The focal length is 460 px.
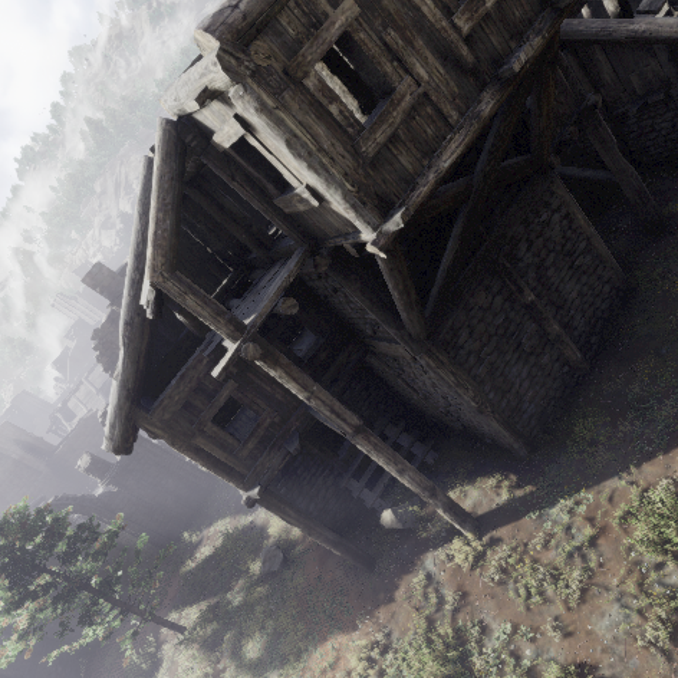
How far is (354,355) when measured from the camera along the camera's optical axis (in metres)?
11.7

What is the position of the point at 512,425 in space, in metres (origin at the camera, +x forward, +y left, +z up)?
(10.41, -4.12, -2.08)

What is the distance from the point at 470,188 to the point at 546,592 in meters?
7.80

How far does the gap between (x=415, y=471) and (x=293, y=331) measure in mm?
7729

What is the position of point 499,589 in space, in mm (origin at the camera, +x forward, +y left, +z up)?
(9093, -3442, -5381)

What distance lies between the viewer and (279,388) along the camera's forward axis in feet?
36.5

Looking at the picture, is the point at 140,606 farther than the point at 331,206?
Yes

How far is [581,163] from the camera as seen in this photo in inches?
671

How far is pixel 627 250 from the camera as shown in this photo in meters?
12.9

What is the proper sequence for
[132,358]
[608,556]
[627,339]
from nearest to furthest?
1. [608,556]
2. [132,358]
3. [627,339]

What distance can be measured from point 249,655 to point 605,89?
2092 cm

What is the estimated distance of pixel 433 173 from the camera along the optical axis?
6.73m

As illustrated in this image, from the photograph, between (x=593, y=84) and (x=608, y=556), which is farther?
(x=593, y=84)

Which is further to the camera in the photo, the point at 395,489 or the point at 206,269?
the point at 206,269

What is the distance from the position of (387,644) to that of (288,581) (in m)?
5.21

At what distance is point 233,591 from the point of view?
17.1 m

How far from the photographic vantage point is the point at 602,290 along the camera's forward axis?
11.3 m

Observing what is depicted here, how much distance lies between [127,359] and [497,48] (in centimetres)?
853

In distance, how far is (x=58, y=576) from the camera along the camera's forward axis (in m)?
16.0

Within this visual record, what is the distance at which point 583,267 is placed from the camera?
1098 centimetres

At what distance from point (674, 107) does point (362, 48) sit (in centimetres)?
1231

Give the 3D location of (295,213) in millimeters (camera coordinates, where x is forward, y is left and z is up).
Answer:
(8034, 687, 2054)

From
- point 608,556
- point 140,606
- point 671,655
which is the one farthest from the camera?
point 140,606
